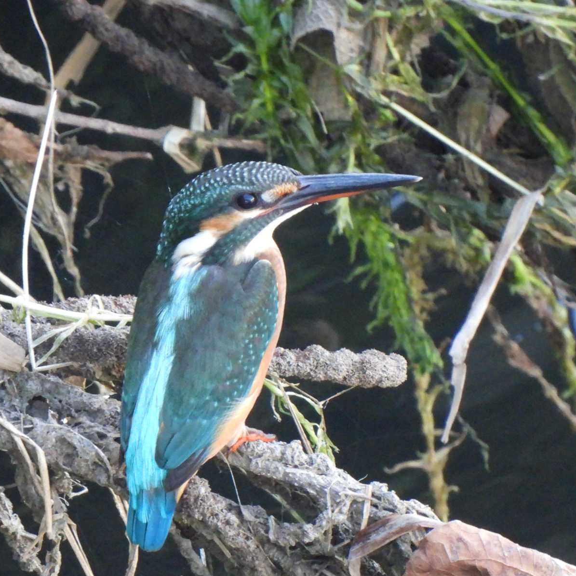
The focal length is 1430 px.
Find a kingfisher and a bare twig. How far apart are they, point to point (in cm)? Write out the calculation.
Kingfisher: pixel (209, 328), depth ≈ 47.7 cm
Bare twig: pixel (62, 115), depth ≈ 51.0 cm
Offset in the image plane ≈ 9.3 cm
Depth offset = 51.0 - 47.7 = 3.3 cm
Total distance = √(offset in the image plane² + depth offset²) = √(9.3² + 3.3²) = 9.9 cm
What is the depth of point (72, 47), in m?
0.559
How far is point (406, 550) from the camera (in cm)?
39.9
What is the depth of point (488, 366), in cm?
63.0
